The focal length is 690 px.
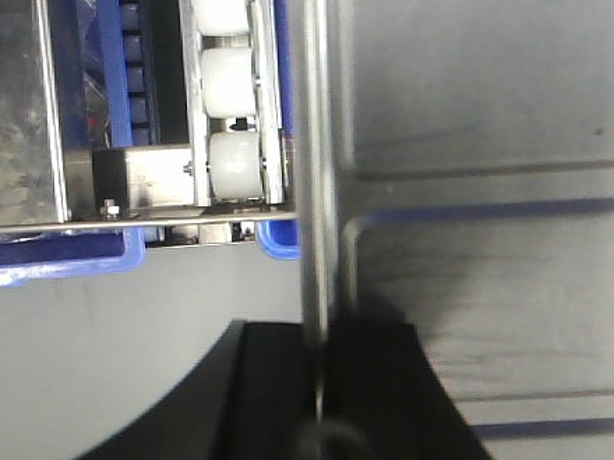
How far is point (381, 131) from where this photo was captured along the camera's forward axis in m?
0.113

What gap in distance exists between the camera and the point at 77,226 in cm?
27.7

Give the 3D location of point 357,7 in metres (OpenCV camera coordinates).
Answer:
(0.008, -0.035, 0.109)

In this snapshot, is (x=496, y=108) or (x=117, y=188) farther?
(x=117, y=188)

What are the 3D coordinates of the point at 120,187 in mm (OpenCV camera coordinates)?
(-80, -18, 297)

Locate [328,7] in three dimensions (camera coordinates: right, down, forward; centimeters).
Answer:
(0.3, -3.5, 10.9)

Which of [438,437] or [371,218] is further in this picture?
[371,218]

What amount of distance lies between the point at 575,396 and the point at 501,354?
0.016m

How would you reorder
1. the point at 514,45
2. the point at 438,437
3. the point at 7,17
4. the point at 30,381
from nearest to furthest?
the point at 438,437 < the point at 514,45 < the point at 7,17 < the point at 30,381

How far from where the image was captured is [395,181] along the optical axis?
0.377 ft

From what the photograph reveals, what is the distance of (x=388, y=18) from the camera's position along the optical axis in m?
0.110

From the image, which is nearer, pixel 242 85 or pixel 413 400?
pixel 413 400

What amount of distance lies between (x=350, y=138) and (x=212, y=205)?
0.192 m

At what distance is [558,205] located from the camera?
0.116m

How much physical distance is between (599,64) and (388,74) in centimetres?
3.5

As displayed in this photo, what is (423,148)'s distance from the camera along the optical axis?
0.115 metres

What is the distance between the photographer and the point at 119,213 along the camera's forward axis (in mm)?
293

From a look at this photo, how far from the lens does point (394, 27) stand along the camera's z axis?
110 mm

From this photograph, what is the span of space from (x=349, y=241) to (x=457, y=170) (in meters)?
0.022

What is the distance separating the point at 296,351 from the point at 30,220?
0.200m

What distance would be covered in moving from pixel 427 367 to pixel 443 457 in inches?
0.93

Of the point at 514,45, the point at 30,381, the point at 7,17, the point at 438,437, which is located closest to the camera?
the point at 438,437

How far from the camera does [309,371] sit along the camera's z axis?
102mm
